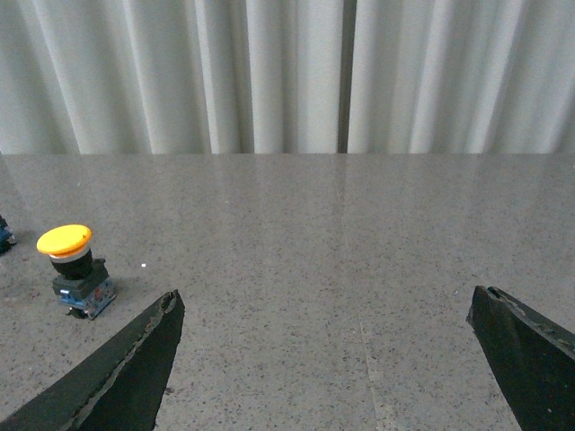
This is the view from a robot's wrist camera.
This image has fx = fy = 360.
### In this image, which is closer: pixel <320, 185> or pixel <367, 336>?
pixel <367, 336>

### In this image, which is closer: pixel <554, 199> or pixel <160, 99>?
pixel <554, 199>

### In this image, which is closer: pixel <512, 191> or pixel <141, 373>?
pixel <141, 373>

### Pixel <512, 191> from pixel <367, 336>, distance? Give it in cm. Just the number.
38.1

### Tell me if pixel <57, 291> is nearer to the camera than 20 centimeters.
no

